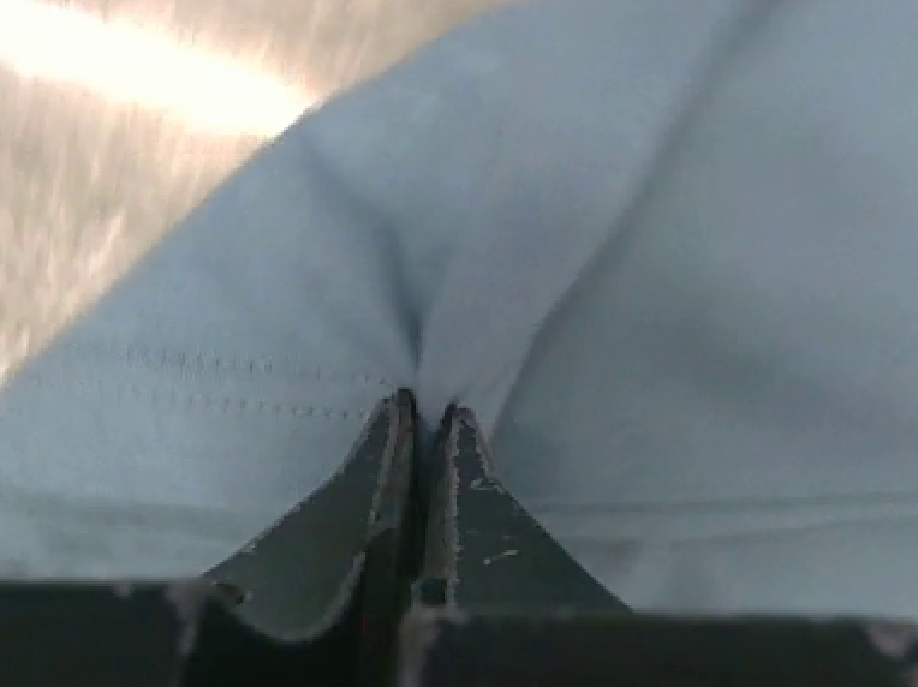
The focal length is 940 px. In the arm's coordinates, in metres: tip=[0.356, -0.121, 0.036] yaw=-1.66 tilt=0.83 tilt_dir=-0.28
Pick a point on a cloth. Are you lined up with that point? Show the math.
Cloth: pixel (808, 234)
Going straight down, the gripper lands at: (415, 401)
Error right in the picture: about 0.074 m
Error up in the picture: about 0.032 m
Picture right, in the arm's axes = (cos(yaw), sin(yaw)) = (cos(-1.66), sin(-1.66)) = (-0.089, -0.996)
Picture up, in the arm's axes = (-sin(yaw), cos(yaw)) = (0.996, -0.089)
Move = error right * picture right + error up * picture up = 0.074 * (-0.089, -0.996) + 0.032 * (0.996, -0.089) = (0.025, -0.077) m
Goal = tip + move = (0.356, -0.121) + (0.025, -0.077) = (0.381, -0.198) m
Length of the move = sqrt(0.025^2 + (-0.077)^2) = 0.081 m
Lined up (within 0.02 m)? 0.081 >= 0.02, so no
